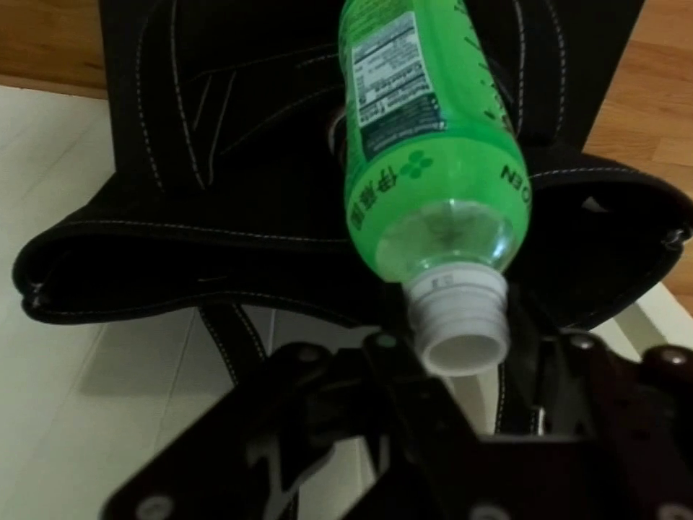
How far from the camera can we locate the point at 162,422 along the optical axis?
453 mm

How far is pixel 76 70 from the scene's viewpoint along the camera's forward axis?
1.007 meters

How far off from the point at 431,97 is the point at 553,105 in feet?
0.590

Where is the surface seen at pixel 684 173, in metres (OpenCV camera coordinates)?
(0.746, -0.190, 1.159)

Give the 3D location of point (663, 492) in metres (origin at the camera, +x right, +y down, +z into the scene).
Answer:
(0.044, 0.032, 0.072)

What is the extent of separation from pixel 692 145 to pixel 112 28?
1135mm

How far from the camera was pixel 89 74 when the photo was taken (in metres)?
1.011

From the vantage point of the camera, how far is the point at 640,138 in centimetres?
111.0

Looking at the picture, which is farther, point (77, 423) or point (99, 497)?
point (77, 423)

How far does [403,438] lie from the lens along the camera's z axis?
0.292ft

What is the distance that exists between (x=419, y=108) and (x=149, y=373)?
16.09 inches

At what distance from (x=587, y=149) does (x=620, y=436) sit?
1.165m

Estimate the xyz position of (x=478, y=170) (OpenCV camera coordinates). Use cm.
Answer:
(4.1, -2.7, 16.2)

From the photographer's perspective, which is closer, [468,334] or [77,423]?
[468,334]

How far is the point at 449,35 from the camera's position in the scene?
8.13 inches

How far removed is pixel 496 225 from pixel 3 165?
816 millimetres

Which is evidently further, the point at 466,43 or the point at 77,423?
the point at 77,423

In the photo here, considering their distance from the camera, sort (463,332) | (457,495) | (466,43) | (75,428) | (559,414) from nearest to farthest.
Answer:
(457,495), (559,414), (463,332), (466,43), (75,428)

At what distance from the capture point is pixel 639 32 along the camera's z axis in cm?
99.0

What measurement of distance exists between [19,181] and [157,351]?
0.395 metres

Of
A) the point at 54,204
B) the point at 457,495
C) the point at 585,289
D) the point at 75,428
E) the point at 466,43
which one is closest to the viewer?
the point at 457,495

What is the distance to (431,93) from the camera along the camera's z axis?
0.597ft

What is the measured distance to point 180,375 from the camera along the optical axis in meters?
0.498
